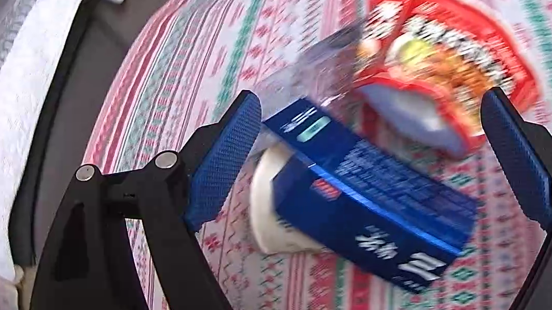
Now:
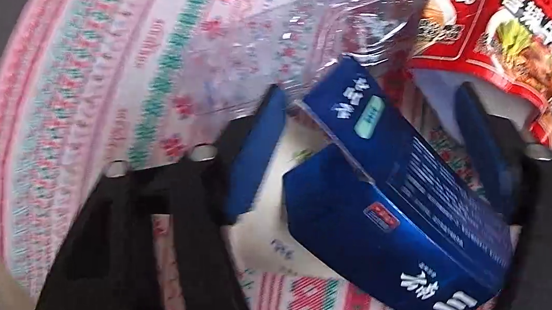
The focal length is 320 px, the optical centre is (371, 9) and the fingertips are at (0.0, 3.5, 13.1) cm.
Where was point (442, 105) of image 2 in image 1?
[386, 113]
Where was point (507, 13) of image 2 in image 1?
[409, 34]
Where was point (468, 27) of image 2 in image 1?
[382, 53]
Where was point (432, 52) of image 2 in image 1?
[359, 77]
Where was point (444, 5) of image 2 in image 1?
[369, 44]
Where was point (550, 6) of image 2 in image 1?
[453, 18]
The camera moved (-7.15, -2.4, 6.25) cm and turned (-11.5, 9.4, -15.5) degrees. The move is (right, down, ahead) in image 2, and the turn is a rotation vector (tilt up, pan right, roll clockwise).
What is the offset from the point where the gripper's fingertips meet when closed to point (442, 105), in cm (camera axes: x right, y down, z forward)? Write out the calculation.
In image 1: (386, 113)
Lens distortion: small
With the camera's turn undone = (386, 113) rotated by (11.5, -9.4, 15.5) degrees = (315, 40)
Shift in x = 315 - 442 = -127 px
Pixels from centre = 315 - 371 = -56 px
Depth = (focal length * move right - pixels from centre * move ahead) / shift = (320 * (-7.15) - (-56) * 6.25) / (-127) = (-2288 - (-350)) / (-127) = -1938 / (-127) = 15.3 cm
Right of the camera ~ 3.6 cm
Down from the camera ~ 4.8 cm
Offset = (right, down, depth) - fingertips = (3.6, 4.8, 15.3) - (0.0, 3.5, 13.1) = (3.6, 1.3, 2.2) cm
Would closing now pinch that exact spot? no
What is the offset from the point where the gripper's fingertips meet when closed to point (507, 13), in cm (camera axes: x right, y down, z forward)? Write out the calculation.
In image 1: (409, 34)
Lens distortion: small
With the camera's turn undone = (409, 34) rotated by (11.5, -9.4, 15.5) degrees = (357, -28)
Shift in x = 357 - 507 = -150 px
Pixels from centre = 357 - 371 = -14 px
Depth = (focal length * move right - pixels from centre * move ahead) / shift = (320 * (-7.15) - (-14) * 6.25) / (-150) = (-2288 - (-87.5)) / (-150) = -2200.5 / (-150) = 14.7 cm
Right of the camera ~ 6.7 cm
Down from the camera ~ 0.2 cm
Offset = (right, down, depth) - fingertips = (6.7, 0.2, 14.7) - (0.0, 3.5, 13.1) = (6.7, -3.3, 1.6) cm
Would closing now pinch that exact spot? no
